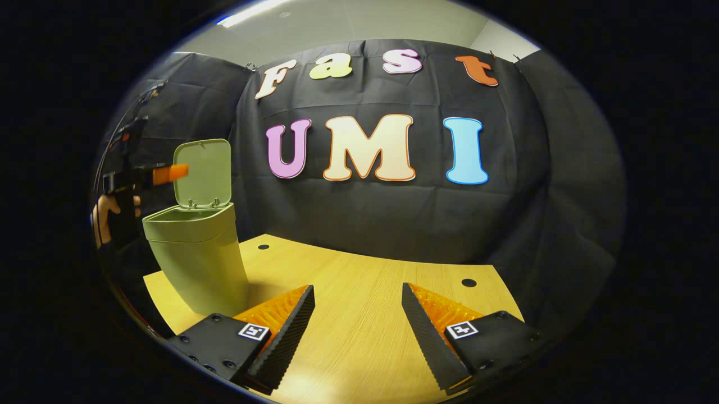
| the surface at column 415, row 234 z distance from camera (m) | 0.691 |
| the surface at column 373, row 262 depth (from camera) (m) | 0.684 |
| depth to the surface at column 414, row 177 (m) | 0.641 |
| the surface at column 336, row 266 camera range (m) | 0.646 |
| depth reading for the surface at column 373, row 160 (m) | 0.674 |
| estimated 3D distance, the surface at column 415, row 234 to the surface at column 414, row 177 (m) | 0.248 |
| direct distance the surface at column 379, row 192–the surface at column 353, row 216 (m) | 0.157 |
